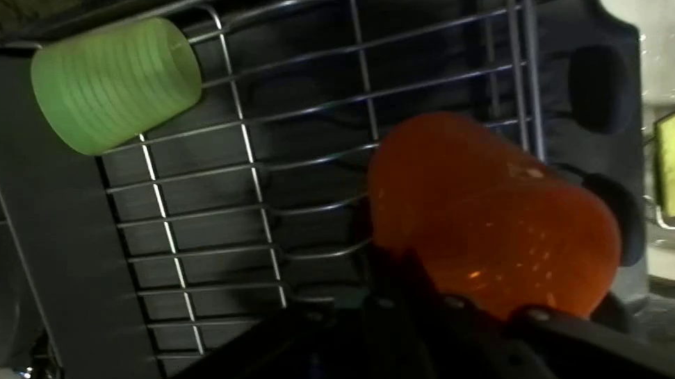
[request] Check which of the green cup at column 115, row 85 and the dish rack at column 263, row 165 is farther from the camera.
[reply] The dish rack
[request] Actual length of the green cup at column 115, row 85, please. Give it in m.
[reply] 0.101 m
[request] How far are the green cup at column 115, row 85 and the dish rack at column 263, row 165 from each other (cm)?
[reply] 11.1 cm
